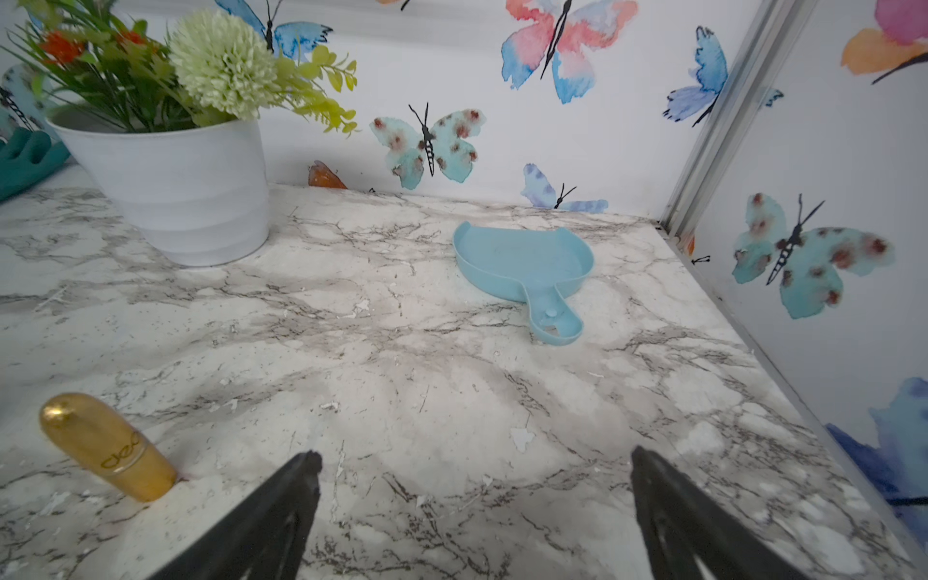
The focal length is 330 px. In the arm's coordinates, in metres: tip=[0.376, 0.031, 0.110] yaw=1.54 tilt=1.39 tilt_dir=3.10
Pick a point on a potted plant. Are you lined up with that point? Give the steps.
Potted plant: at (191, 172)
Going straight down, the gripper lands at: (449, 579)
Error right in the image ≈ -0.211 m
Error up in the image ≈ 0.197 m
Image right, in the arm's axes = (cos(yaw), sin(yaw)) = (cos(1.54), sin(1.54)) = (0.031, 1.000)
Image up, in the arm's axes = (-sin(yaw), cos(yaw)) = (-1.000, 0.031)
Move = error right · image right + error up · image up = -0.211 · (0.031, 1.000) + 0.197 · (-1.000, 0.031) = (-0.204, -0.205) m
Goal = tip + move = (0.376, 0.031) + (-0.204, -0.205) = (0.172, -0.174) m
Distance to move = √((-0.204)² + (-0.205)²) = 0.289 m
Lined up (within 0.02 m)? 0.289 ≥ 0.02, so no
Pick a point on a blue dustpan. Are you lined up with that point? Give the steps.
Blue dustpan: at (529, 267)
Going straight down, the gripper lands at: (449, 579)
Error right in the image ≈ 0.068 m
Error up in the image ≈ 0.227 m
Image right, in the arm's axes = (cos(yaw), sin(yaw)) = (cos(1.54), sin(1.54)) = (0.031, 1.000)
Image up, in the arm's axes = (-sin(yaw), cos(yaw)) = (-1.000, 0.031)
Move = error right · image right + error up · image up = 0.068 · (0.031, 1.000) + 0.227 · (-1.000, 0.031) = (-0.225, 0.075) m
Goal = tip + move = (0.376, 0.031) + (-0.225, 0.075) = (0.151, 0.106) m
Distance to move = √((-0.225)² + 0.075²) = 0.237 m
Lined up (within 0.02 m)? 0.237 ≥ 0.02, so no
